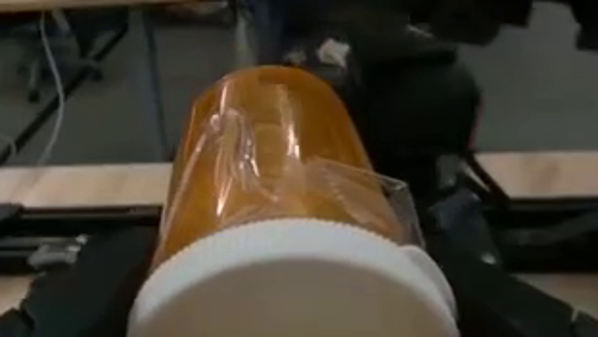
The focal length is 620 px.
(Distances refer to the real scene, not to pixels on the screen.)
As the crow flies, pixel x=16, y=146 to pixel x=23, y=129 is 19.2 cm.
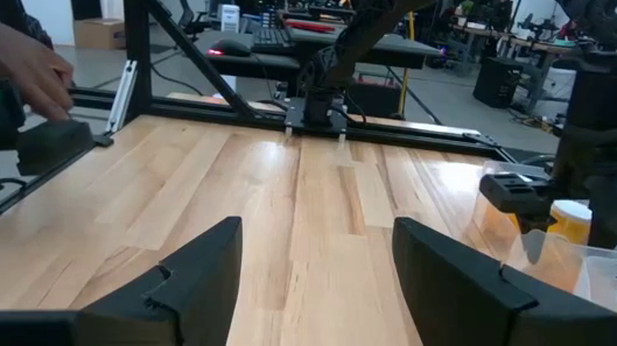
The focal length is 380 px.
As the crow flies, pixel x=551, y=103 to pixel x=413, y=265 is 490.6 cm.
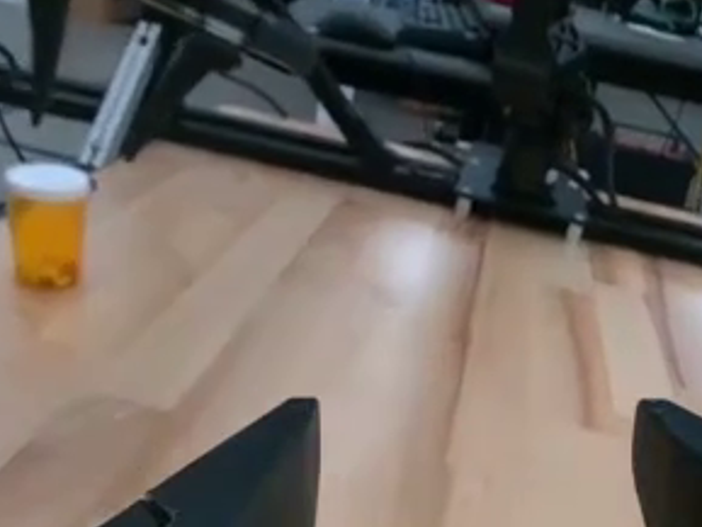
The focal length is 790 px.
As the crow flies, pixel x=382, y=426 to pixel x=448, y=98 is 80.2 cm.
